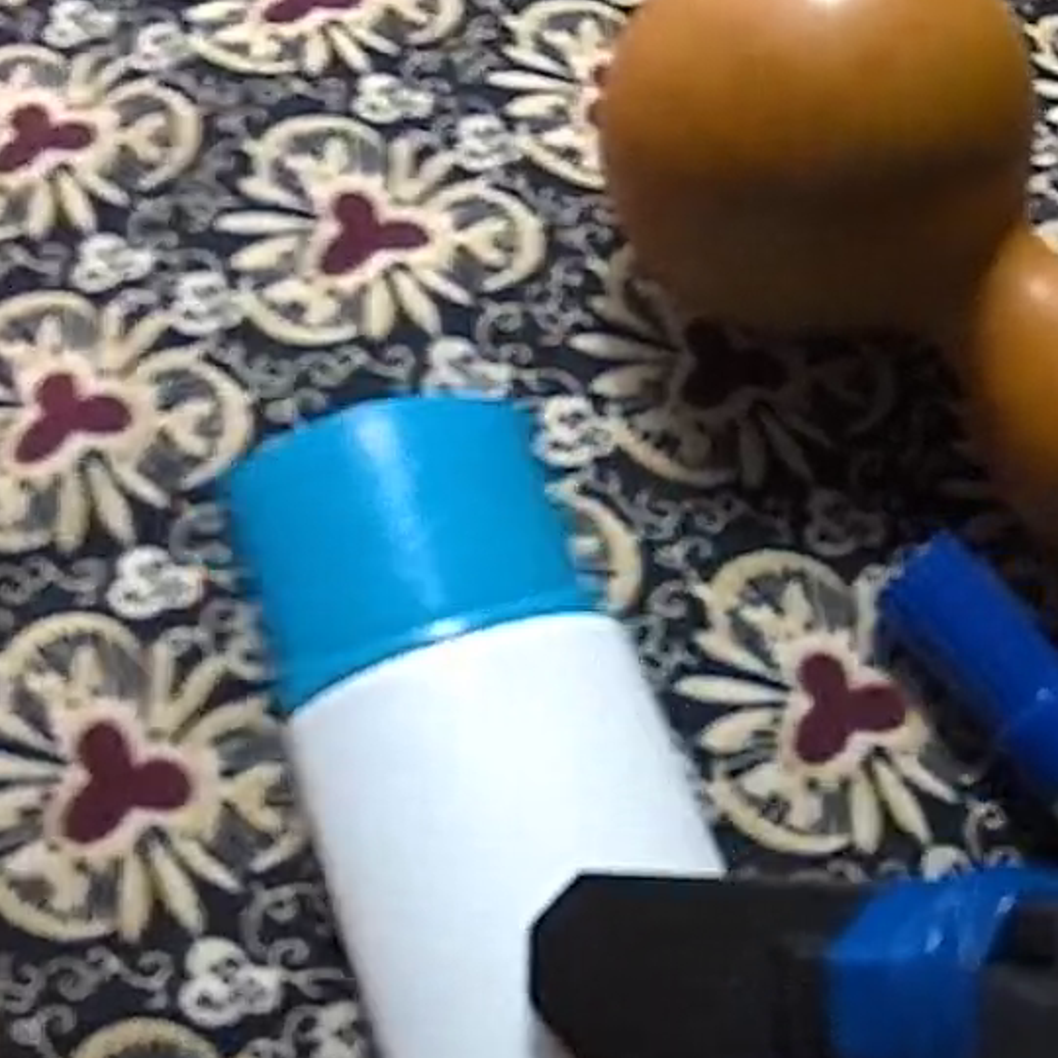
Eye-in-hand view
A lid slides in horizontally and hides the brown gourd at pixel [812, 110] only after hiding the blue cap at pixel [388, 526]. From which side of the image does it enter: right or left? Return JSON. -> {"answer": "left"}
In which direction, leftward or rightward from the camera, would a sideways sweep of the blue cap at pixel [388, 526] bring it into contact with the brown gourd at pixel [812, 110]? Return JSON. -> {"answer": "rightward"}
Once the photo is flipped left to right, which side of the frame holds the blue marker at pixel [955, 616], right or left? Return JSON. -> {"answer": "left"}
